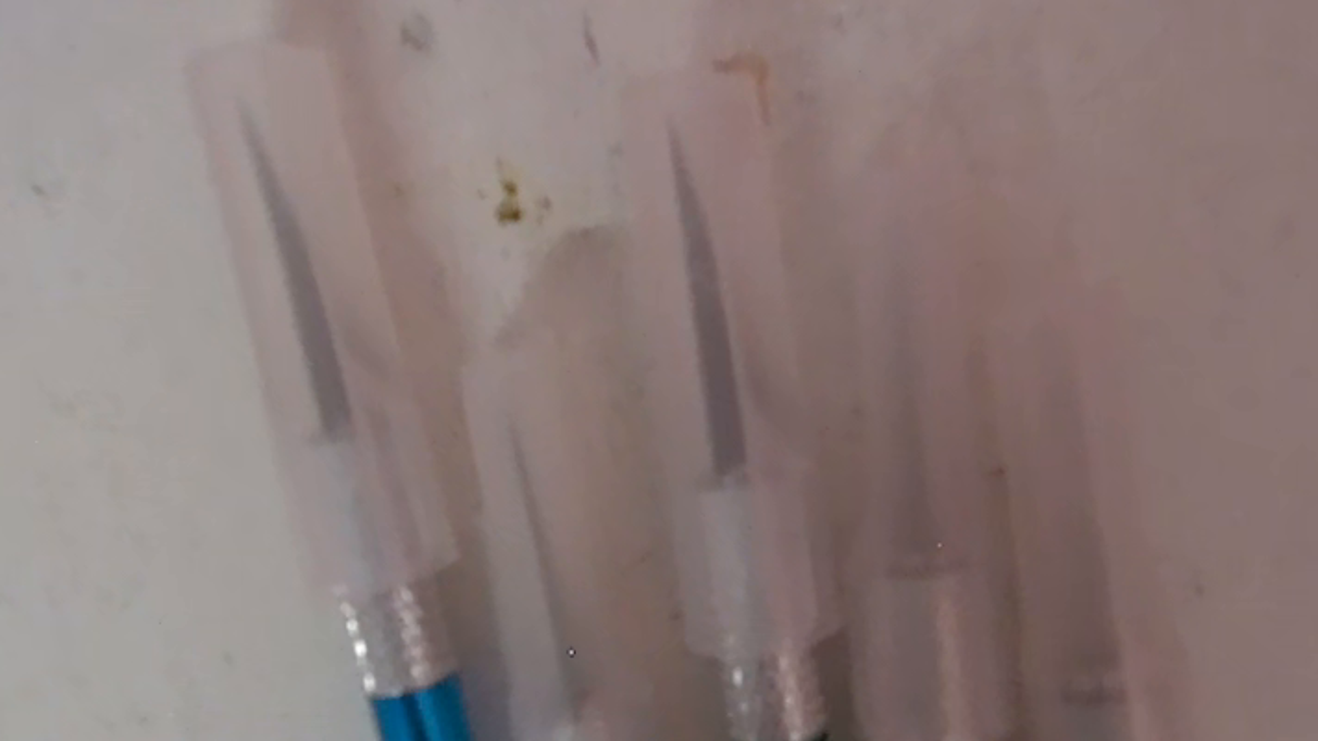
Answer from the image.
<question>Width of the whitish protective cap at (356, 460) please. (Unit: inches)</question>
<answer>0.5 in.</answer>
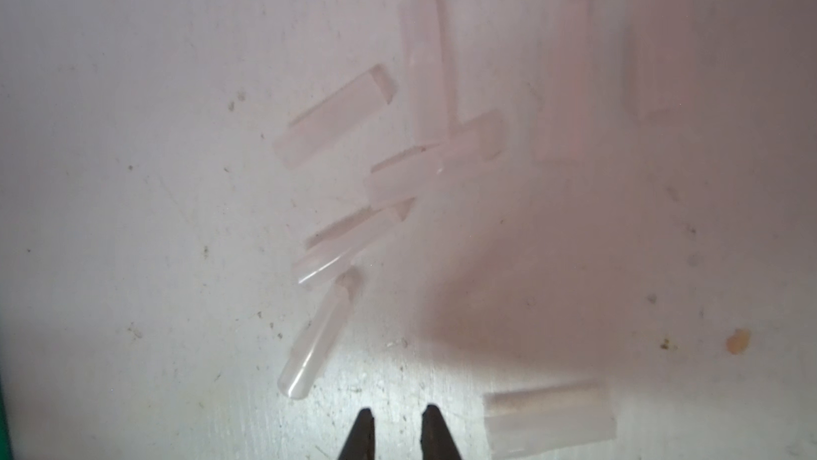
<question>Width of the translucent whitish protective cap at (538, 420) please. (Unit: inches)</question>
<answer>0.8 in.</answer>
